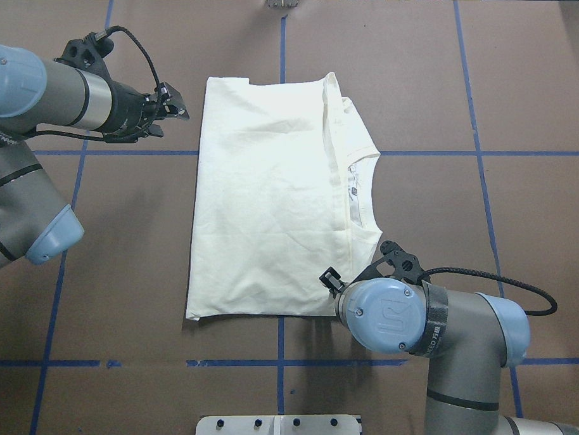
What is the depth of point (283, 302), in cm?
78.1
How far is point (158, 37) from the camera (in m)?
0.995
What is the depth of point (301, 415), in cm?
71.5
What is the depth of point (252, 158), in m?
0.892
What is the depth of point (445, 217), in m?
0.854
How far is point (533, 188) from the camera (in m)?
0.881
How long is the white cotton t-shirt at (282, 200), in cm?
48.5
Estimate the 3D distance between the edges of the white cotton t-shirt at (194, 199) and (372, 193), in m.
0.344
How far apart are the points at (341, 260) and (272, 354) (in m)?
0.205
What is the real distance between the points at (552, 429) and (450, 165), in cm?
53.2
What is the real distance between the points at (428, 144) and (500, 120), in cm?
16.9
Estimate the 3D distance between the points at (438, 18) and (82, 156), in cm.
84.2
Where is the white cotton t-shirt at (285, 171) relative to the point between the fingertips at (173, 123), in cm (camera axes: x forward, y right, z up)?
10.3, 19.3, -7.6
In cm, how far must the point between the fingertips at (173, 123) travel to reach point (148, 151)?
15.4
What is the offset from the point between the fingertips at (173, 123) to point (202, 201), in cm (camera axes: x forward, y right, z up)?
7.1, 3.6, -13.6
